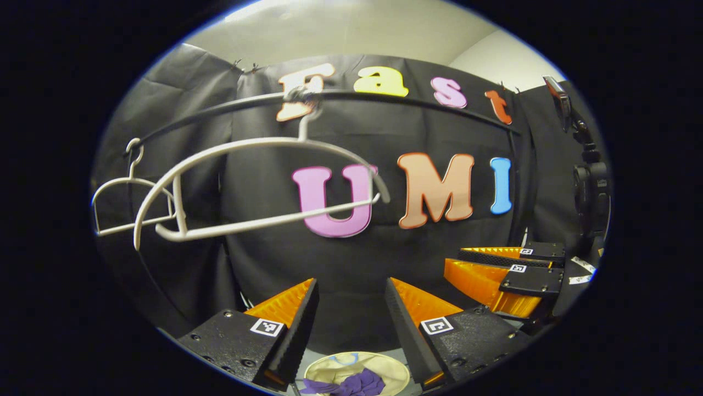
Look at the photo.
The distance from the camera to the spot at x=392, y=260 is 0.61 m.
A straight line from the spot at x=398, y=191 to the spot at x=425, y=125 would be 0.31 m long.
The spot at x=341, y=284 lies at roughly 0.62 m from the camera.
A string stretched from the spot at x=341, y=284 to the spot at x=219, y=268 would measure 0.55 m.
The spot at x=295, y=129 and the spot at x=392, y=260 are 0.67 m apart.
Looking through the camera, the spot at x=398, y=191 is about 0.59 m away.
